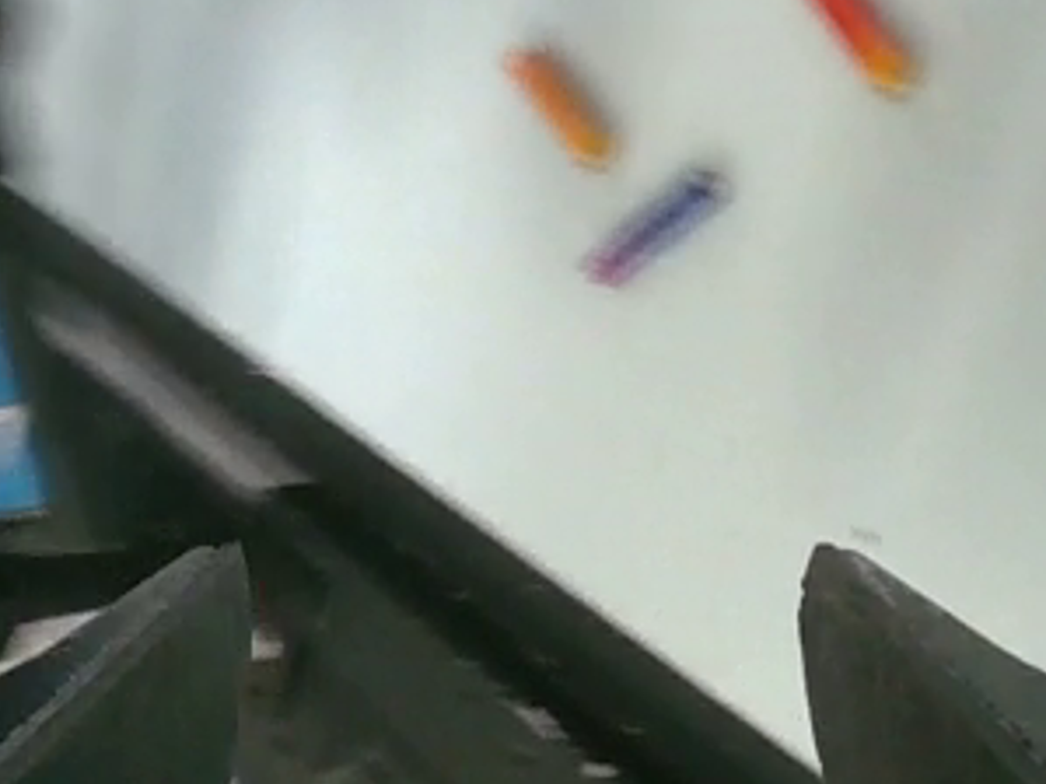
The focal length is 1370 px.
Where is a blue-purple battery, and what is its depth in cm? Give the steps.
Position in the image: (694, 201)
Edge pixels: (592, 279), (723, 173)
Size in pixels = √((723 − 592)² + (279 − 173)²) = 169 px
Real size ≈ 4.6 cm
Distance = focal length × real size / size in pixels = 1370 × 4.6 / 169 = 37.3 cm
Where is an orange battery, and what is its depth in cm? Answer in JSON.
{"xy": [536, 71], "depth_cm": 38.5}
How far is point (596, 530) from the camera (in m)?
0.393
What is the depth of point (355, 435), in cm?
47.4
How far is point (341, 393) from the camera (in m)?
0.472
